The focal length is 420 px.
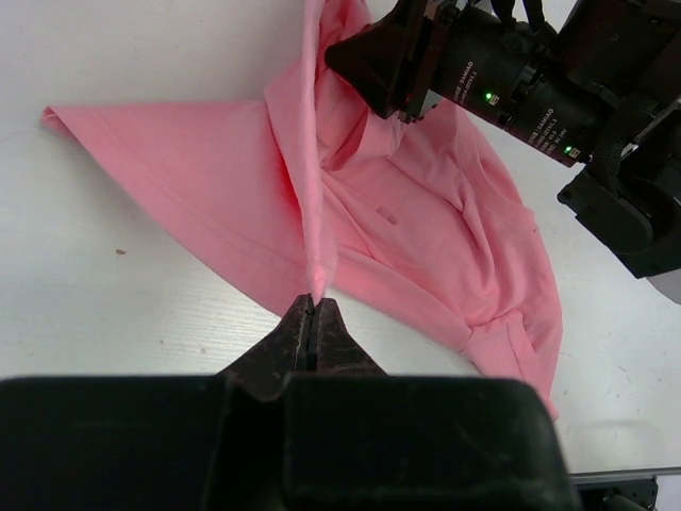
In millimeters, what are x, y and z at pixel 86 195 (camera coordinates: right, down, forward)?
(-188, -49, 317)

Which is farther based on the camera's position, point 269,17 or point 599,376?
point 599,376

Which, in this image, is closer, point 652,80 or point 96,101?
point 652,80

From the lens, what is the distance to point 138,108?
1.049 feet

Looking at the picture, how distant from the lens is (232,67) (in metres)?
0.346

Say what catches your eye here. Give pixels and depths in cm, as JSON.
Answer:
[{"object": "shirt", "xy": [426, 234], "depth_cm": 42.5}]

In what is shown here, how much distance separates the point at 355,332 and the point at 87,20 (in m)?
0.336

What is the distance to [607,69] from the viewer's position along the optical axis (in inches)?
8.00

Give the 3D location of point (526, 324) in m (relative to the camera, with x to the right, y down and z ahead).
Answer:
(0.220, 0.073, 0.471)

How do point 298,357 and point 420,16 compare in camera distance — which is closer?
point 298,357

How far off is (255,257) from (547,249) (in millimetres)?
351

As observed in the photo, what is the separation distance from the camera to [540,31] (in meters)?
0.223

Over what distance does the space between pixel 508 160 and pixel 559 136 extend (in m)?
0.227

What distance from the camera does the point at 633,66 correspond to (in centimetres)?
19.6

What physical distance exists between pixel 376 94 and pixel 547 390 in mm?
410

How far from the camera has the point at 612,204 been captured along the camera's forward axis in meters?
0.224

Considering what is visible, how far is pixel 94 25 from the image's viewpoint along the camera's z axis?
309 millimetres

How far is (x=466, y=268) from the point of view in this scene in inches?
17.58
